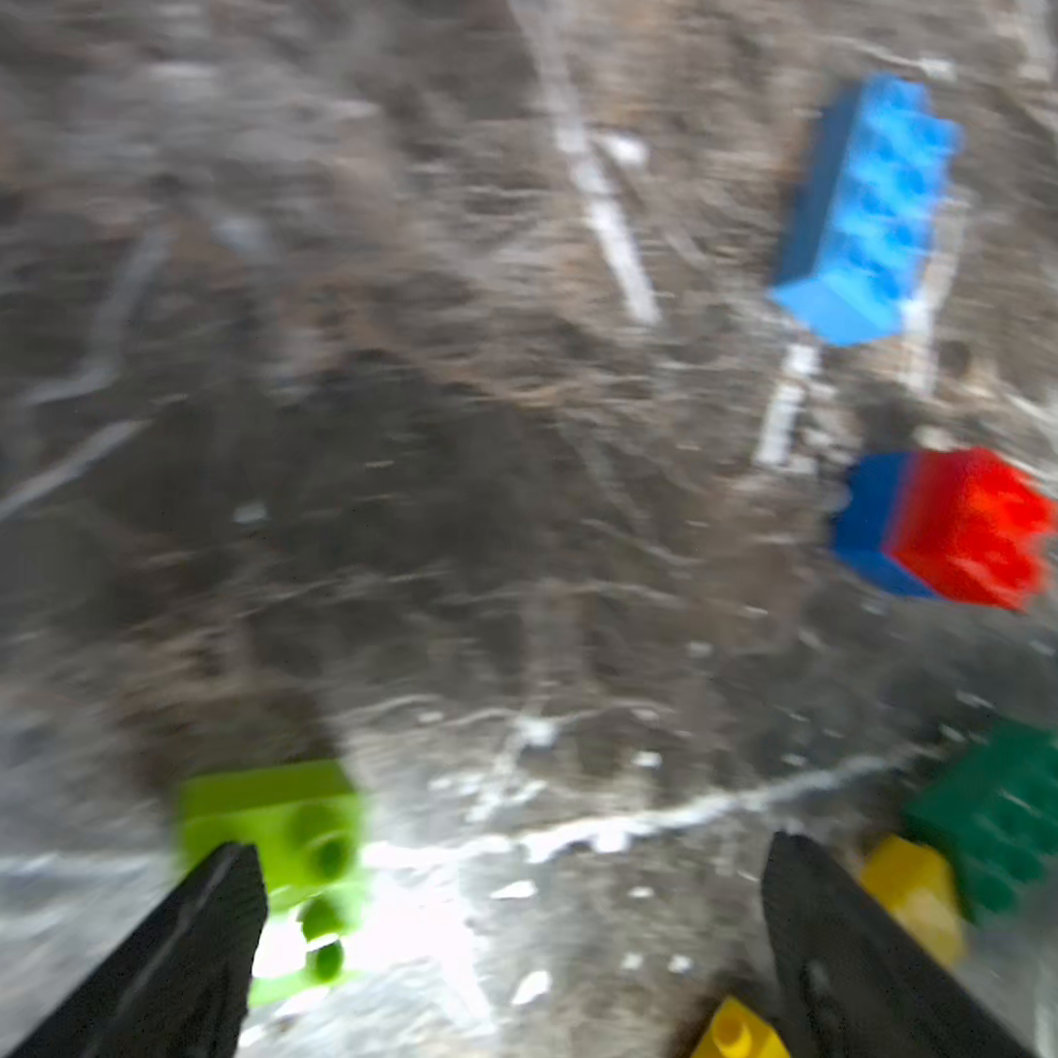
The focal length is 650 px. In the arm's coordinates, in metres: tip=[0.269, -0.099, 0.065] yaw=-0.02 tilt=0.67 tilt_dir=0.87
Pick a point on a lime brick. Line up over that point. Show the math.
Lime brick: at (275, 819)
Where the gripper would land: (396, 754)
Gap right in the picture ~ -0.027 m
Gap up in the picture ~ -0.002 m
Picture right, in the arm's axes = (cos(yaw), sin(yaw)) = (cos(-0.02), sin(-0.02)) = (1.000, -0.020)
Picture up, in the arm's axes = (-sin(yaw), cos(yaw)) = (0.020, 1.000)
Move = gap right * picture right + gap up * picture up = -0.027 * (1.000, -0.020) + (-0.002) * (0.020, 1.000) = (-0.027, -0.001) m
Goal = tip + move = (0.269, -0.099) + (-0.027, -0.001) = (0.242, -0.100) m
Length of the move = sqrt((-0.027)**2 + (-0.001)**2) = 0.027 m
Lined up already (within 0.02 m)? 0.027 >= 0.02, so no
